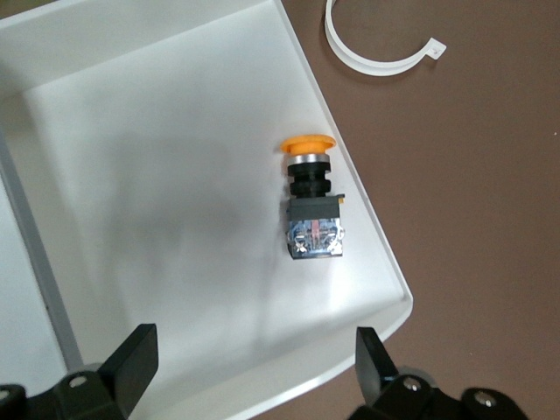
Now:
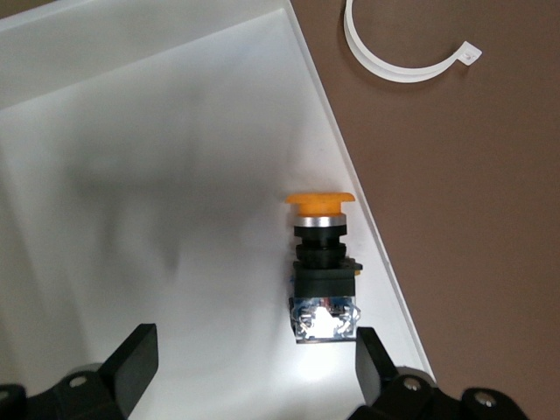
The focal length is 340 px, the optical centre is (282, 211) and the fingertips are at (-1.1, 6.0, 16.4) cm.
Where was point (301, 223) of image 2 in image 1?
[293, 162]
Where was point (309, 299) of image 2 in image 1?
[302, 222]
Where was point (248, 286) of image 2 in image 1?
[251, 224]
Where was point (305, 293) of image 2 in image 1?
[299, 217]
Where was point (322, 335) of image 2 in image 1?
[314, 251]
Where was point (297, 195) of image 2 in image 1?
[288, 139]
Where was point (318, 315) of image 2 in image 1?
[310, 235]
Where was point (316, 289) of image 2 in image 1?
[307, 213]
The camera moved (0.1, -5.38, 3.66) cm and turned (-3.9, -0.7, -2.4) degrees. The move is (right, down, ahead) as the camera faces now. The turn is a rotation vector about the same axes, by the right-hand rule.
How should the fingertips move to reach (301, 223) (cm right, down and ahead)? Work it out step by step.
Same point in image 1: (293, 162)
Lens distortion: small
Without the rotation = (293, 162) rotated by (3.9, 0.7, 2.4) degrees = (300, 139)
Shift in y = 139 - 223 = -84 px
Pixels from centre = 139 - 211 = -72 px
Depth = (focal length * move down - pixels from centre * move ahead) / shift = (340 * (-5.38) - (-72) * 3.66) / (-84) = (-1829.2 - (-263.52)) / (-84) = -1565.68 / (-84) = 18.6 cm
Right of the camera = (x - centre x) * depth / focal length = (301 - 282) * 18.6 / 340 = 1.0 cm
Down from the camera = (y - centre y) * depth / focal length = (223 - 211) * 18.6 / 340 = 0.7 cm
From the fingertips = (right, down, depth) - fingertips = (1.0, 0.7, 18.6) - (-1.1, 6.0, 16.4) = (2.1, -5.3, 2.2) cm
Would the fingertips close on that exact spot? no
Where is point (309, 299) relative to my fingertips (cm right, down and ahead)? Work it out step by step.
Same point in image 1: (302, 222)
Lens distortion: small
Without the rotation = (302, 222) rotated by (3.9, 0.7, 2.4) degrees = (306, 200)
Shift in y = 200 - 299 = -99 px
Pixels from centre = 200 - 211 = -11 px
Depth = (focal length * move down - pixels from centre * move ahead) / shift = (340 * (-5.38) - (-11) * 3.66) / (-99) = (-1829.2 - (-40.26)) / (-99) = -1788.94 / (-99) = 18.1 cm
Right of the camera = (x - centre x) * depth / focal length = (309 - 282) * 18.1 / 340 = 1.4 cm
Down from the camera = (y - centre y) * depth / focal length = (299 - 211) * 18.1 / 340 = 4.7 cm
From the fingertips = (right, down, depth) - fingertips = (1.4, 4.7, 18.1) - (-1.1, 6.0, 16.4) = (2.5, -1.3, 1.7) cm
Would the fingertips close on that exact spot? no
